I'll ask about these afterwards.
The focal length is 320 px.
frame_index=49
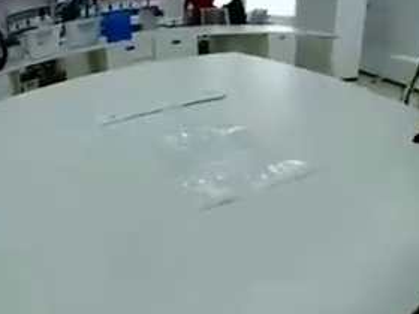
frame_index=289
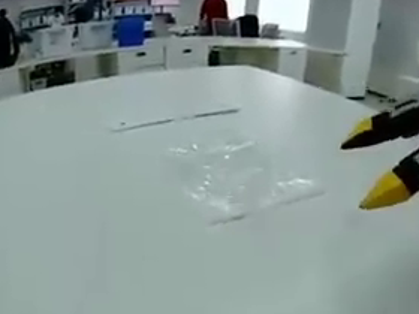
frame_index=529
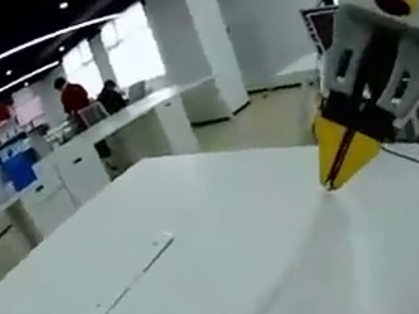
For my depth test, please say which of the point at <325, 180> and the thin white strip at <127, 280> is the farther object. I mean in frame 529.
the thin white strip at <127, 280>
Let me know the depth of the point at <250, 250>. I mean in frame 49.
27.9 centimeters
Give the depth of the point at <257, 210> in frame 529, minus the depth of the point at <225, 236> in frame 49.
39.7 centimeters
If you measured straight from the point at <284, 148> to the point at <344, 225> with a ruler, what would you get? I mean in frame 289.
22.0 centimeters
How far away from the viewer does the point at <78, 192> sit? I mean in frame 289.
39.6 centimeters
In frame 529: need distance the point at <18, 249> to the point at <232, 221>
355.9 centimeters
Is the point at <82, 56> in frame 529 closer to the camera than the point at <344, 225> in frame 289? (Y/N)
N
